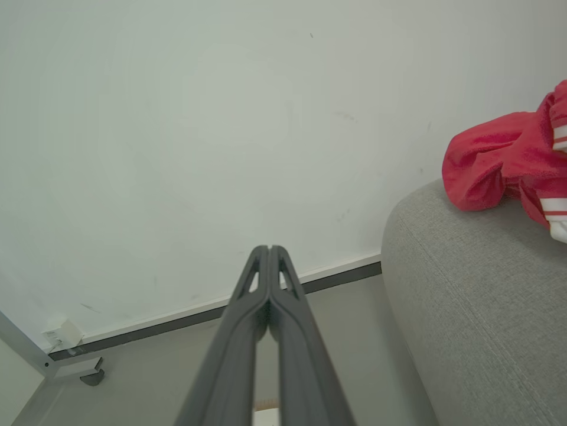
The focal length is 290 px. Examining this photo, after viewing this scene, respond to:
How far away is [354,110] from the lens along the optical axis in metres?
0.62

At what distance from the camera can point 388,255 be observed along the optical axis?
17.34 inches

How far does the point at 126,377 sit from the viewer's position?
798 mm

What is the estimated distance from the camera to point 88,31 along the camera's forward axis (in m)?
0.56

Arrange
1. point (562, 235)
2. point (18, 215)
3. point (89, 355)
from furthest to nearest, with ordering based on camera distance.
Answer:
1. point (89, 355)
2. point (18, 215)
3. point (562, 235)

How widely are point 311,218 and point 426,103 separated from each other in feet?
1.13

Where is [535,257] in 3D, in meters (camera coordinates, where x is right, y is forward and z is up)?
(0.218, 0.249, -0.038)

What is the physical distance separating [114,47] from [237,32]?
248 millimetres

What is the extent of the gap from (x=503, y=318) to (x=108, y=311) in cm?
100.9

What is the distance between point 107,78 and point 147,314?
66.5 centimetres

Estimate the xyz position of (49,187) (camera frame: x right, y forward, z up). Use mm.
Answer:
(-590, 703, 65)

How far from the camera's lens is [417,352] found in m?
0.36

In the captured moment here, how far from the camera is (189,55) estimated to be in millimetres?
582

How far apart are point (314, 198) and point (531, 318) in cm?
51.8

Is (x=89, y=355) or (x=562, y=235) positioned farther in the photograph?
(x=89, y=355)

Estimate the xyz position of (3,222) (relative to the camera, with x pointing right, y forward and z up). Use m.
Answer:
(-0.776, 0.750, -0.024)

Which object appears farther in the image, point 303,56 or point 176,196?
point 176,196

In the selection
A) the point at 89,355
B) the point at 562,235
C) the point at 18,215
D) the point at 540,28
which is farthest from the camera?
the point at 89,355

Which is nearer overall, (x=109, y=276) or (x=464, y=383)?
(x=464, y=383)

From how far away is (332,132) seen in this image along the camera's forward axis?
640mm

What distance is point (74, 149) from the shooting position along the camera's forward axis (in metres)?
0.66

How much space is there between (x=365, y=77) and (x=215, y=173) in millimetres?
375

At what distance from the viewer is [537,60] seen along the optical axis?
572 mm
